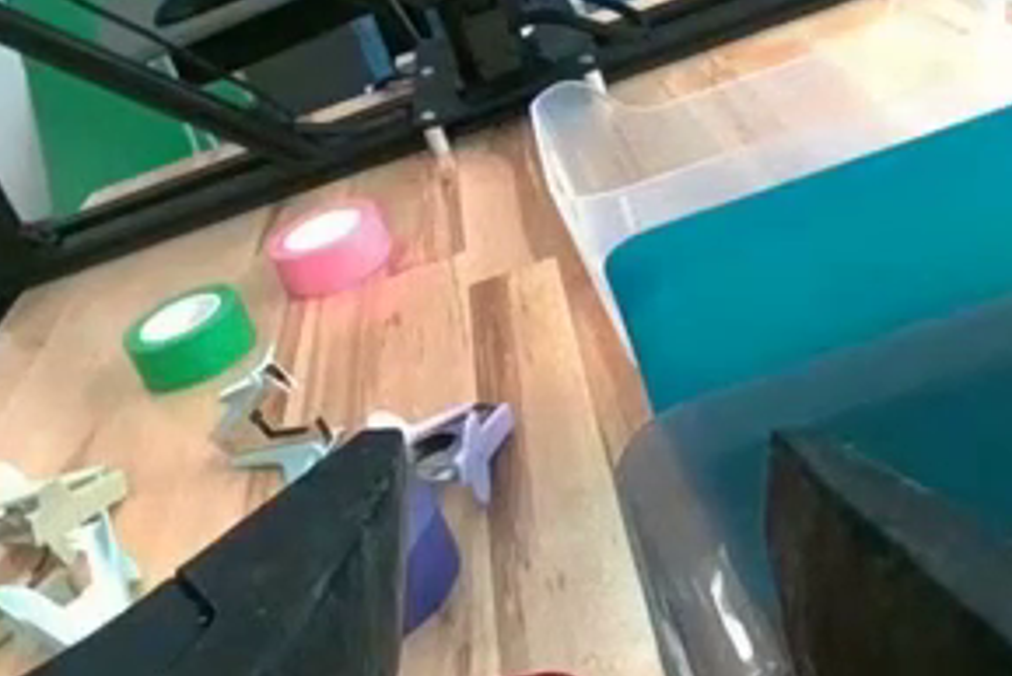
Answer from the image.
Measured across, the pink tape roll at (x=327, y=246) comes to 5.9 cm.
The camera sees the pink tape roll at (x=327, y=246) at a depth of 59.4 cm.
